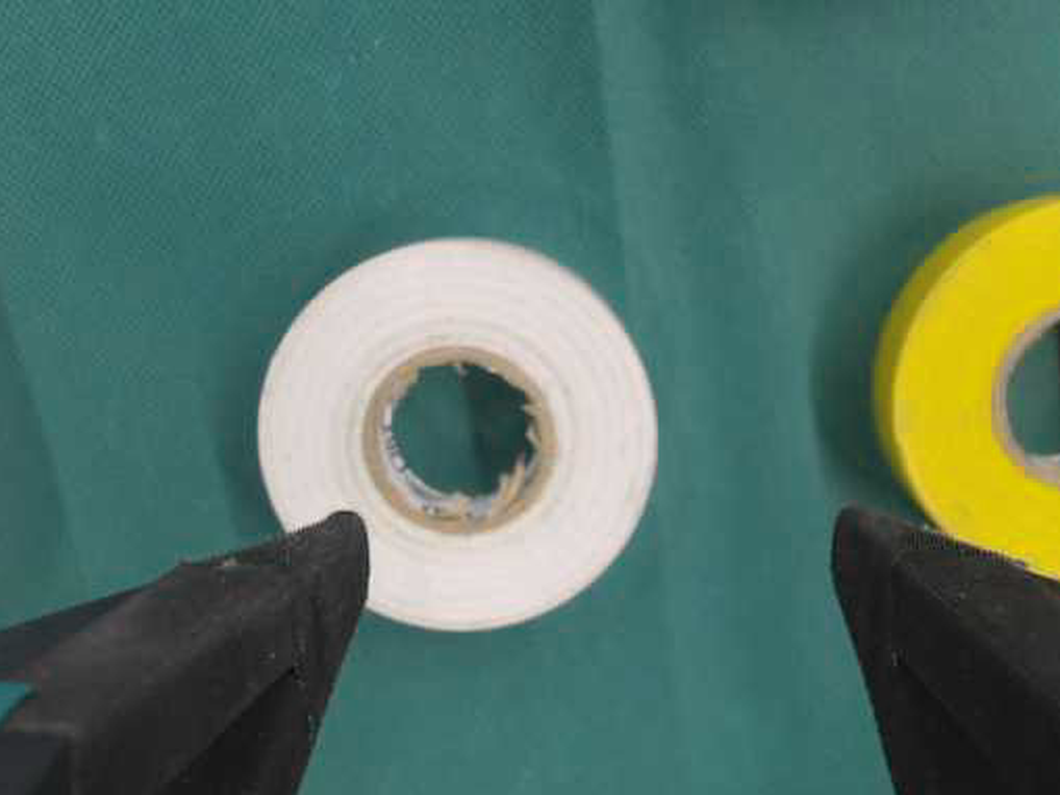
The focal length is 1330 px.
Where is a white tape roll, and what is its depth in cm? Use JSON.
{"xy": [496, 560], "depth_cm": 25.9}
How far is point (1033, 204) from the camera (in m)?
0.251
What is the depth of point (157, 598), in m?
0.125
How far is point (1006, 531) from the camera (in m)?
0.259
